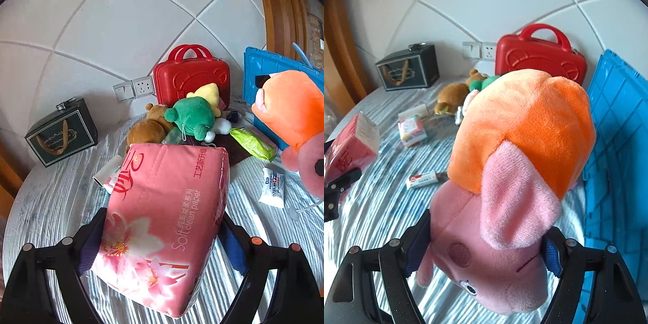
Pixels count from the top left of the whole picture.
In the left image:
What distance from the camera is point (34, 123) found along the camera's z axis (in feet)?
1.641

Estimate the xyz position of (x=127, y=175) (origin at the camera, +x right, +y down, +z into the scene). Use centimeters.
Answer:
(-2.6, 1.0, 11.4)

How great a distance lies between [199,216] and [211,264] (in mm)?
242

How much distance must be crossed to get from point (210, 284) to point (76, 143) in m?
0.623

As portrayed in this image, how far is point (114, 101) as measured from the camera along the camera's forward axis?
0.599m

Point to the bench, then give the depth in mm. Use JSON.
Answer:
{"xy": [56, 199], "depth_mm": 407}

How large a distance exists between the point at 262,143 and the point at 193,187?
0.400m

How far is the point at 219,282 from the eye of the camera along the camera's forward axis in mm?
209

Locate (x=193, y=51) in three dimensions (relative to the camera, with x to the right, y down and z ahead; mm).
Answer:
(133, -472, 518)

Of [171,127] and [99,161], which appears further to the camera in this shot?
[99,161]

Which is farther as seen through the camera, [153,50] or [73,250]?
[153,50]

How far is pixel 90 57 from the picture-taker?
0.443m

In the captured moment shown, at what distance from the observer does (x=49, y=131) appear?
0.456 m

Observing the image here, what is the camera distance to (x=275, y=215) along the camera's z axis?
0.910 feet

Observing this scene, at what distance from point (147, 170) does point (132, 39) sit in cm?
60.2

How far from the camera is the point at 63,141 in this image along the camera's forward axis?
50.5cm

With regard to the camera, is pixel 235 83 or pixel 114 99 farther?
pixel 235 83

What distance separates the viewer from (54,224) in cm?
34.2

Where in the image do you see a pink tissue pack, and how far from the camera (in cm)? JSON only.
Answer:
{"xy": [168, 219], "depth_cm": 8.7}

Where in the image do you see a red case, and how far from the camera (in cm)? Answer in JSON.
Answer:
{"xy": [191, 72], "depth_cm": 45.7}
